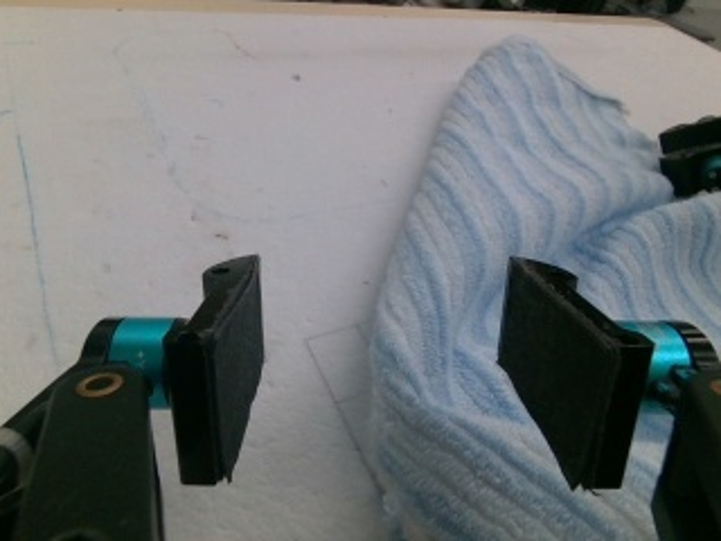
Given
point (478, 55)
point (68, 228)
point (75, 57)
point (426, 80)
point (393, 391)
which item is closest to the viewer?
point (393, 391)

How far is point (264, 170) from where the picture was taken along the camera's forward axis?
0.218 m

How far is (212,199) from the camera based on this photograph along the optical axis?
0.197 metres

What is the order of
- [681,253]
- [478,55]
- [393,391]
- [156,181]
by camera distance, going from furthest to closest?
[478,55]
[681,253]
[156,181]
[393,391]

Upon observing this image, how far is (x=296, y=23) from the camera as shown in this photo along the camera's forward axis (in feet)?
1.124

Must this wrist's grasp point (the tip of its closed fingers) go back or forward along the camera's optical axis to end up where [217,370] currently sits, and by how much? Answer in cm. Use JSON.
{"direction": "back", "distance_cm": 4.2}

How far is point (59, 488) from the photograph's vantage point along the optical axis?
48 mm

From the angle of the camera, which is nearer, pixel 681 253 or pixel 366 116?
pixel 681 253

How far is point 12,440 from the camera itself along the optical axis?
0.202 feet

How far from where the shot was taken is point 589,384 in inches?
2.96

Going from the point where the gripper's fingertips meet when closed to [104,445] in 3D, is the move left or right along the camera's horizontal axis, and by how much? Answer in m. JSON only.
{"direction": "left", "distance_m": 0.033}

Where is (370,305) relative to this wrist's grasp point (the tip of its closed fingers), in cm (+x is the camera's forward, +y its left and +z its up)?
(6.4, 0.0, -0.5)

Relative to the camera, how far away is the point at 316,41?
1.083ft

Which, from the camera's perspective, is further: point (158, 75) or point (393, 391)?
point (158, 75)

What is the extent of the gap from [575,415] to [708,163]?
0.269m

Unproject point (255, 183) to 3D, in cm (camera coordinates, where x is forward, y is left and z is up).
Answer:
(21.0, 4.6, 3.8)

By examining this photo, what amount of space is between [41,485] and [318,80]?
278mm

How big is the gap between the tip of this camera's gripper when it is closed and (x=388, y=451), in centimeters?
3.9

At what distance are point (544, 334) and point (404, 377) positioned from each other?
0.172 feet

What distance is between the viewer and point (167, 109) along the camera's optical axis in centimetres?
23.4

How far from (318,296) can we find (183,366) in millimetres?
105

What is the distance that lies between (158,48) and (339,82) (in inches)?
4.17

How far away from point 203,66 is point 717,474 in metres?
0.285

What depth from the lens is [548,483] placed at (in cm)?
10.4

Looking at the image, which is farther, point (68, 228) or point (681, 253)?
point (681, 253)

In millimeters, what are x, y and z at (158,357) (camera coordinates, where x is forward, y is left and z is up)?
(74, 31, -13)

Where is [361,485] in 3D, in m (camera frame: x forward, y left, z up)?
(0.129, 0.000, -0.057)
